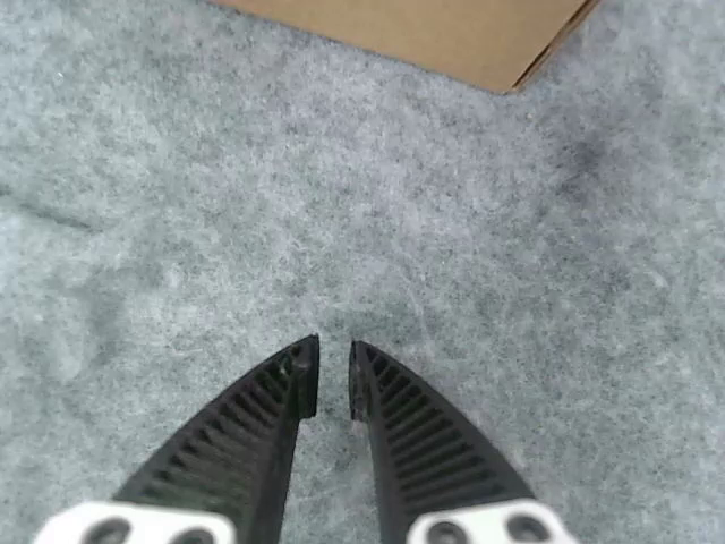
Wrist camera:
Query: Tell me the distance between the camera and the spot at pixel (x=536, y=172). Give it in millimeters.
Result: 172
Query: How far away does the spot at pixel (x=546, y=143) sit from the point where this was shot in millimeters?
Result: 172
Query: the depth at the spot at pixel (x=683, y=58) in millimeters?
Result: 176
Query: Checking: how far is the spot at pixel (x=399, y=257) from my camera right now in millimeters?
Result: 170
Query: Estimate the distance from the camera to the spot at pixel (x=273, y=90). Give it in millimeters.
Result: 166
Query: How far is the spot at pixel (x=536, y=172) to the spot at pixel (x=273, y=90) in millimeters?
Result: 91
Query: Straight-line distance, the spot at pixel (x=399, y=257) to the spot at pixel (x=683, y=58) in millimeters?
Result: 120
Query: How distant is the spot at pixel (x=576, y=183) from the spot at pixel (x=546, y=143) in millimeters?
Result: 17
